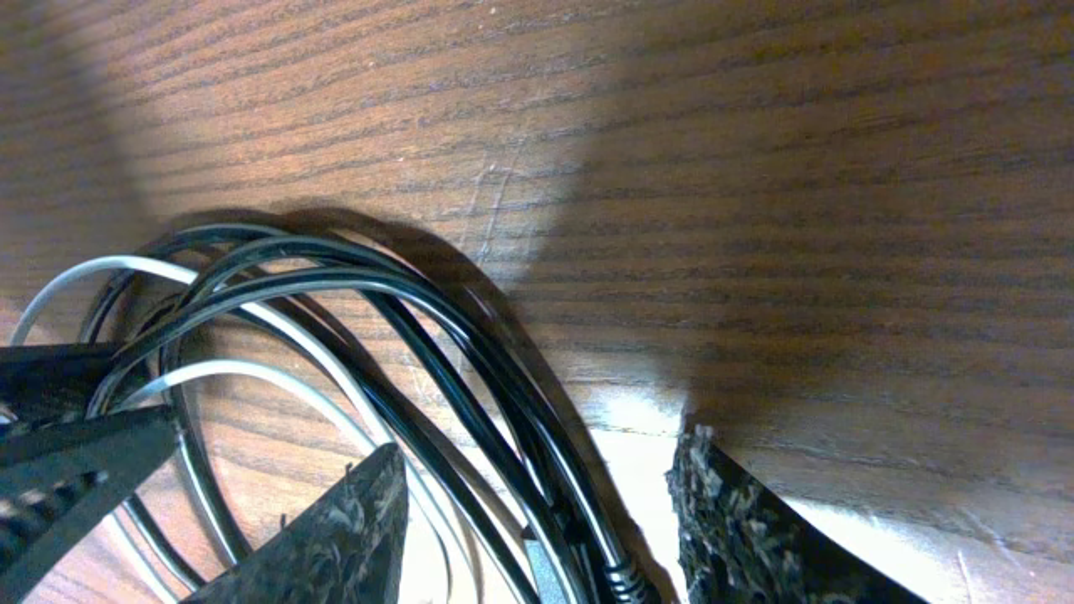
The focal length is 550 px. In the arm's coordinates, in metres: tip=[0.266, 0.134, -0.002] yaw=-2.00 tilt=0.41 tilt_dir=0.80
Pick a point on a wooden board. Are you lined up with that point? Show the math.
Wooden board: pixel (744, 183)
Where the gripper would land: (550, 470)
Error right in the image ≈ 0.028 m
Error up in the image ≈ 0.054 m
Image right, in the arm's axes = (cos(yaw), sin(yaw)) = (cos(-2.00), sin(-2.00)) = (-0.416, -0.909)
Image up, in the arm's axes = (-sin(yaw), cos(yaw)) = (0.909, -0.416)
Move = error right × image right + error up × image up = 0.028 × (-0.416, -0.909) + 0.054 × (0.909, -0.416) = (0.037, -0.048) m
Target = tip + move = (0.266, 0.134) + (0.037, -0.048) = (0.303, 0.086) m
Length of the move = √(0.037² + (-0.048)²) = 0.061 m
Lined up (within 0.02 m)? 0.061 ≥ 0.02, so no
